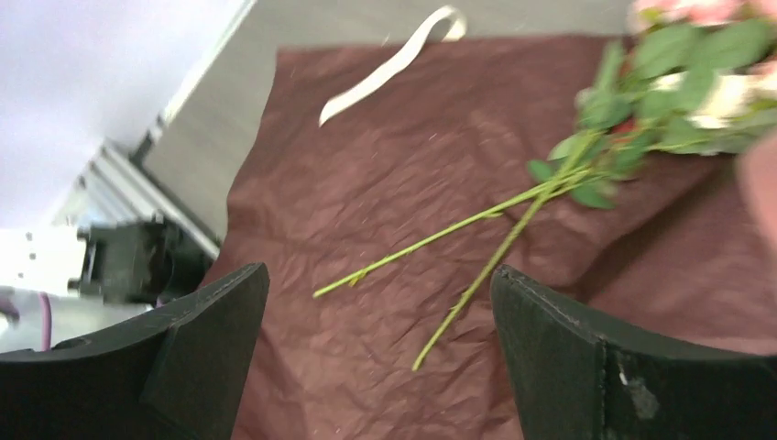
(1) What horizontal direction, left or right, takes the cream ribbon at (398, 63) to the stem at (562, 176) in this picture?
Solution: Right
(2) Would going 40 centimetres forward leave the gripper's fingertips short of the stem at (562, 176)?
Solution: No
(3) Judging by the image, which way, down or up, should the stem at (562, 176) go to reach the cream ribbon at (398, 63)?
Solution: Up
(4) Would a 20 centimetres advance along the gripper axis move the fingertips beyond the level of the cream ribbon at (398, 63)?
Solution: No
